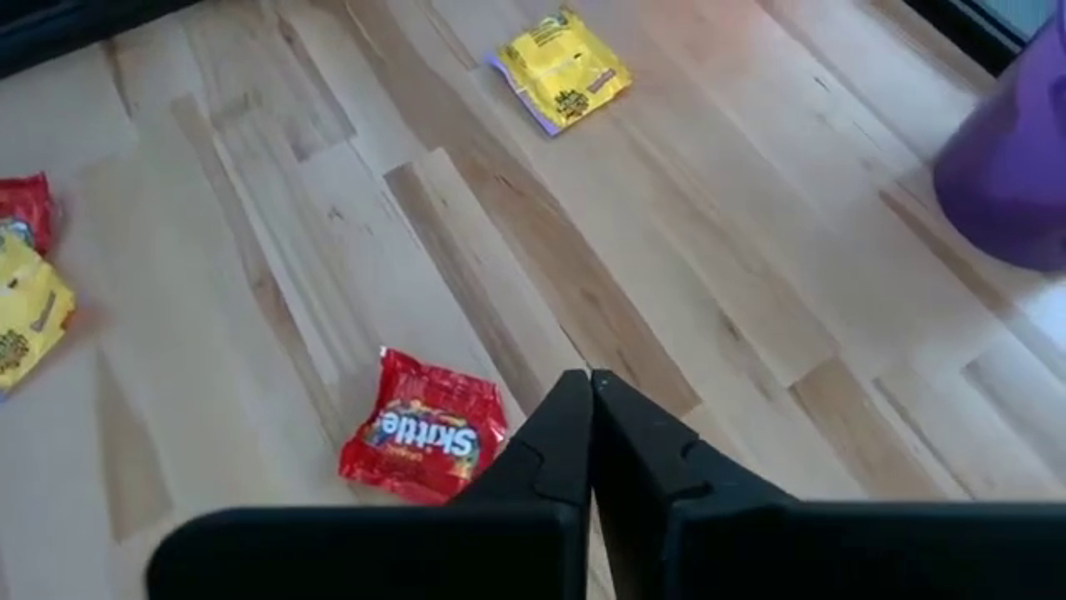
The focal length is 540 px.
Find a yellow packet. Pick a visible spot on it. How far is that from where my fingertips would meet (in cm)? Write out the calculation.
Where the fingertips would meet: at (596, 393), depth ≈ 10.9 cm
Yellow packet: at (567, 67), depth ≈ 37.6 cm
Ahead = object depth - fingertip depth = 37.6 - 10.9 = 26.7 cm
Right of the fingertips ≈ 0.6 cm
Down from the fingertips ≈ -18.1 cm
Straight-line distance = √(ahead² + right² + down²) = √(26.7² + 0.6² + (-18.1)²) = 32.3 cm
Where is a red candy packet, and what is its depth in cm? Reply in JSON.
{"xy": [423, 442], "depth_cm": 28.2}
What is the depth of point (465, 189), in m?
0.351
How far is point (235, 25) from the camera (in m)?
0.405
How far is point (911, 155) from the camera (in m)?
0.358
